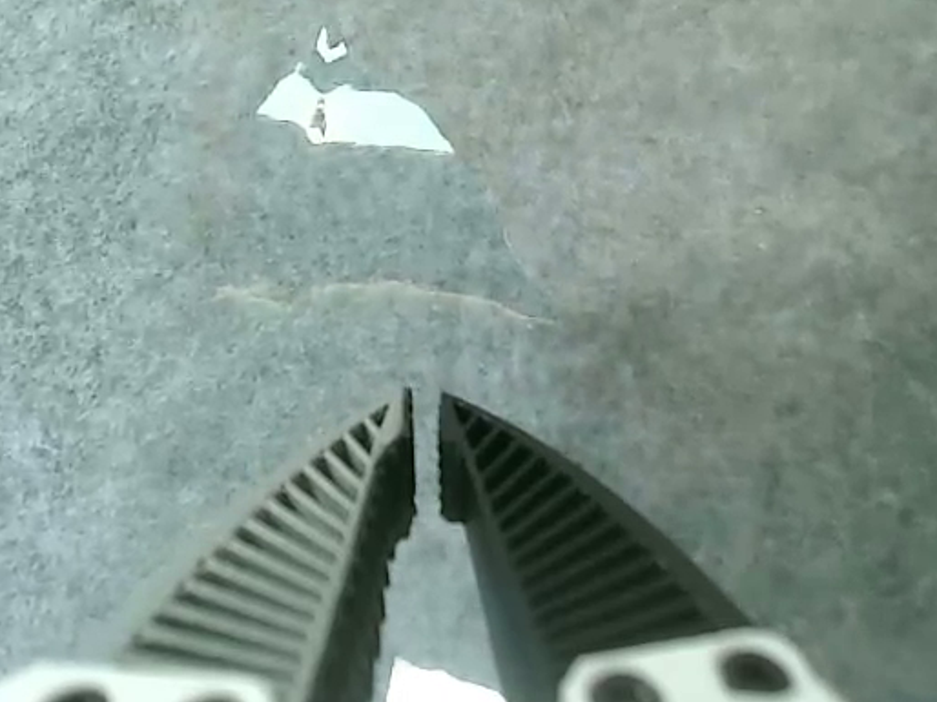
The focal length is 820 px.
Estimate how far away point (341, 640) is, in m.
0.088
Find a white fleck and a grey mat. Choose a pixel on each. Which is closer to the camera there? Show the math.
White fleck: pixel (358, 115), depth ≈ 20.1 cm
Grey mat: pixel (715, 208), depth ≈ 17.1 cm
Compare the depths: 17.1 < 20.1
Closer: grey mat
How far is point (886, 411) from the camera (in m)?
0.153
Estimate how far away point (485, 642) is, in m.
0.160
